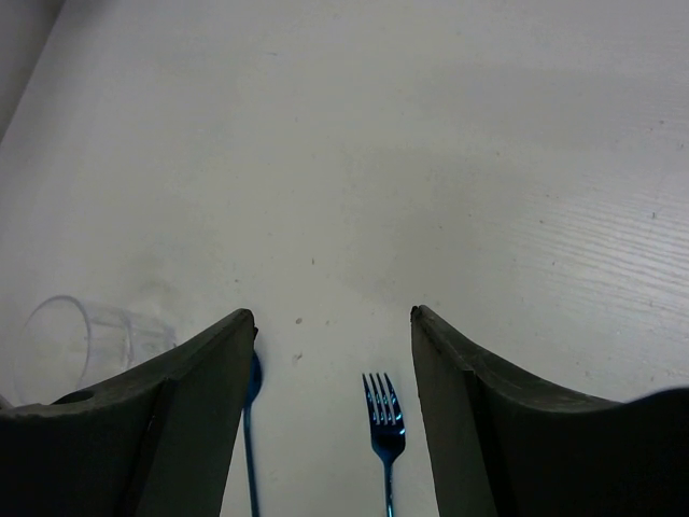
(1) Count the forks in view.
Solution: One fork
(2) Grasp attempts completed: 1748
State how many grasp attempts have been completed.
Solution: 1748 grasp attempts have been completed.
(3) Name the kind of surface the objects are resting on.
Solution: A pale, scuffed flat surface
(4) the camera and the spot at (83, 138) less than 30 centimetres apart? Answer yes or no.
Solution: No.
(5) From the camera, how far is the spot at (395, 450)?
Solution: The spot at (395, 450) sits about 27.4 centimetres away.
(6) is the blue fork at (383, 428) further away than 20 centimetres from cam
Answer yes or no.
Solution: Yes.
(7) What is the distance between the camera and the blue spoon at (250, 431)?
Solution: Close to 32.2 centimetres.
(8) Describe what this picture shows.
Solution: A gripper's two dark fingers reach over a pale surface where a clear cup lies on its side near a blue spoon and a blue fork.
